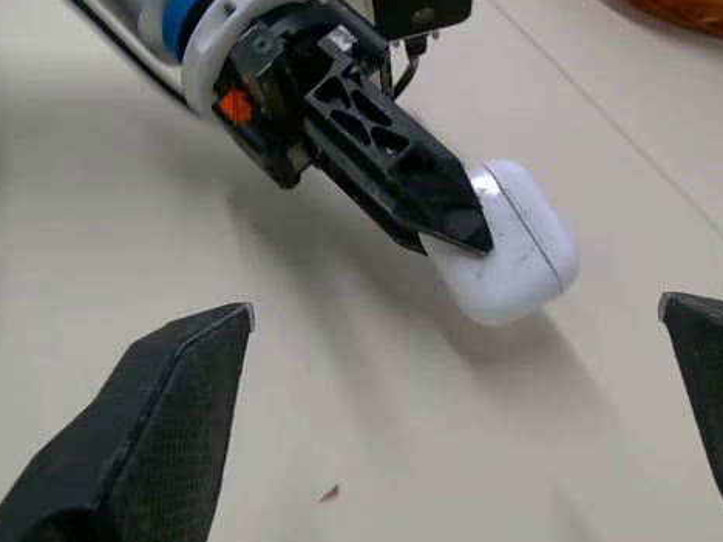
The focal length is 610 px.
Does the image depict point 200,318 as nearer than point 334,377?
Yes

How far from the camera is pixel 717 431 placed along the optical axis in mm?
84

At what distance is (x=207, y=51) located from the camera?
0.685ft

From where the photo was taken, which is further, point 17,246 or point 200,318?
point 17,246

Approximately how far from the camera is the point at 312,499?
0.185 m

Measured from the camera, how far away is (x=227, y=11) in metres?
0.209

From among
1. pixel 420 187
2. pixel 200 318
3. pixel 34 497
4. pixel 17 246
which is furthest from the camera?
pixel 17 246

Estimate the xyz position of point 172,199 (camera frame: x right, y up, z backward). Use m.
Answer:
(-0.083, 0.031, -0.272)

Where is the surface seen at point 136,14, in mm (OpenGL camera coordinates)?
(-83, 96, -228)

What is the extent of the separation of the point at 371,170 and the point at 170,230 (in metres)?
0.102

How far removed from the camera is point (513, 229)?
0.200m

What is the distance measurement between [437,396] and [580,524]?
6.2 cm

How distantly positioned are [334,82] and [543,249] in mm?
89

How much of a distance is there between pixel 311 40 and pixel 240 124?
0.037 metres

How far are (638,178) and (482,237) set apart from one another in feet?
0.581

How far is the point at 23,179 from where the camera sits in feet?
0.893

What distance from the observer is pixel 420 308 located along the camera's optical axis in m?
0.242

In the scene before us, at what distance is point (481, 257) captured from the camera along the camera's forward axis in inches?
7.86

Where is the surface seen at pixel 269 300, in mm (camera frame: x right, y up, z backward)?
(-35, -11, -238)

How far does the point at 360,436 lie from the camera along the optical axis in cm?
20.2

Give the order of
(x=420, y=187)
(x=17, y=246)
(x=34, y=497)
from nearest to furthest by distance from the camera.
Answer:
(x=34, y=497) < (x=420, y=187) < (x=17, y=246)

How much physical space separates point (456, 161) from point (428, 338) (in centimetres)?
7.3

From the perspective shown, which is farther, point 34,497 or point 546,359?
point 546,359
